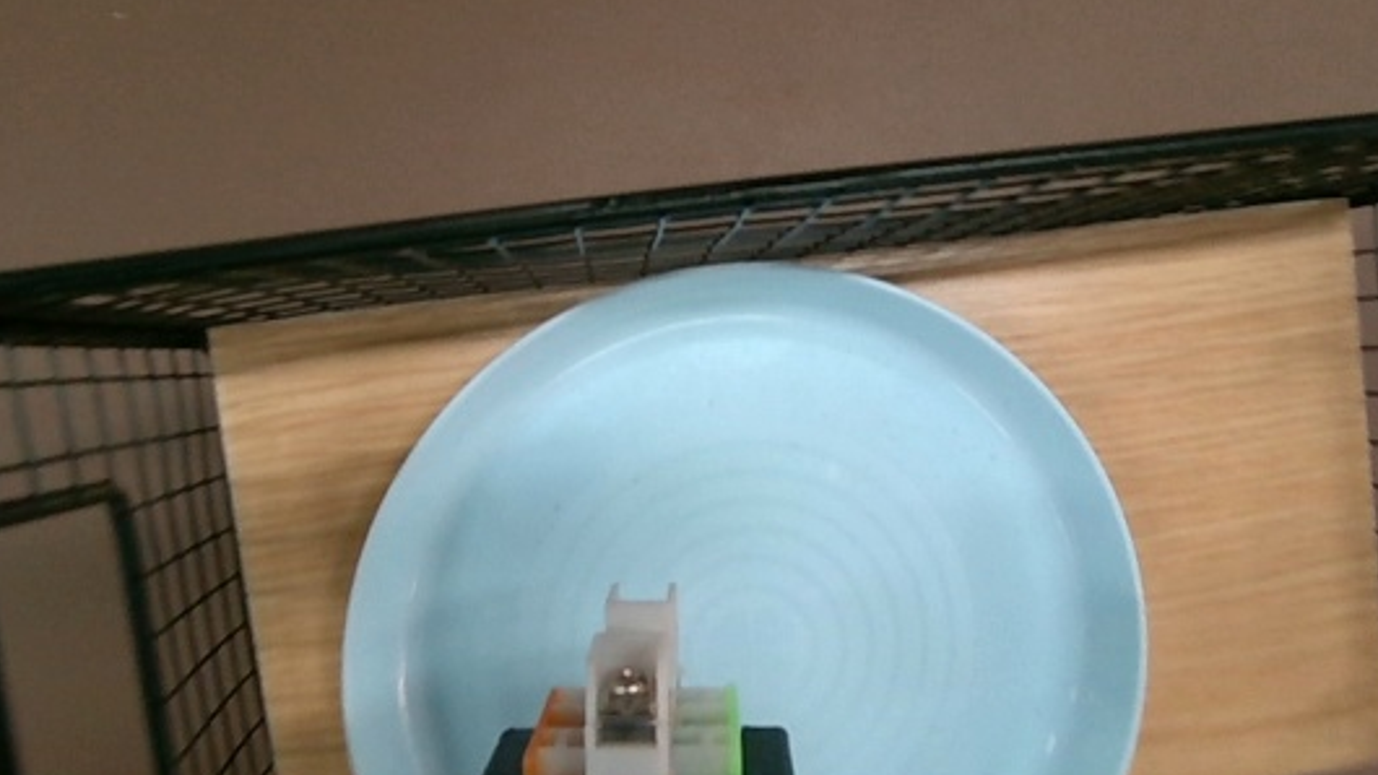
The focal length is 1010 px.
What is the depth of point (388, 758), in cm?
22.4
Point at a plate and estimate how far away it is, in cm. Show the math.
Position in the image: (882, 518)
Endpoints: (369, 529), (1142, 607)
Size in the image = √((1142 − 369)² + (607 − 529)²) = 777 px
Physical size ≈ 18.0 cm
Depth = focal length × physical size ÷ size in the image = 1010 × 18.0 ÷ 777 = 23.4 cm
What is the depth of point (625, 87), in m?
0.394
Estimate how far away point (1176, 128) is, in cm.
42.0
